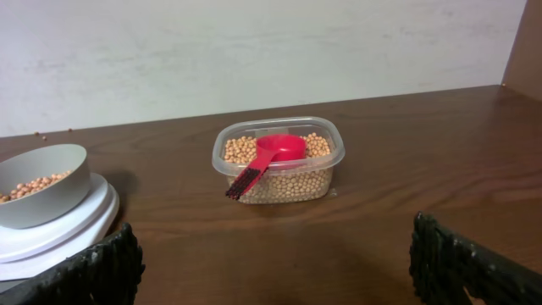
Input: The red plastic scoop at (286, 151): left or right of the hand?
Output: Right.
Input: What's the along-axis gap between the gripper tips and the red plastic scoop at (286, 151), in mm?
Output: 222 millimeters.
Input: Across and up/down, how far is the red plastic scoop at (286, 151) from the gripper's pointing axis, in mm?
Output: Right by 20 millimeters, down by 63 millimeters.
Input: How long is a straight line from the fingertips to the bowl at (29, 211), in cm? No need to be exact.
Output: 31 centimeters.
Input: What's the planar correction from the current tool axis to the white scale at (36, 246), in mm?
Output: Left by 237 millimeters, down by 133 millimeters.
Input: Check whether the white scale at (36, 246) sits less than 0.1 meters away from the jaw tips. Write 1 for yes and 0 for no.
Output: 0
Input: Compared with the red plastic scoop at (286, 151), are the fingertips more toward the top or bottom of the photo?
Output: Bottom.
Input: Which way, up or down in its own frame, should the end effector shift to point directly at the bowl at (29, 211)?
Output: Down.
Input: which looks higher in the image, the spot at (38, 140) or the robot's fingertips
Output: The spot at (38, 140).
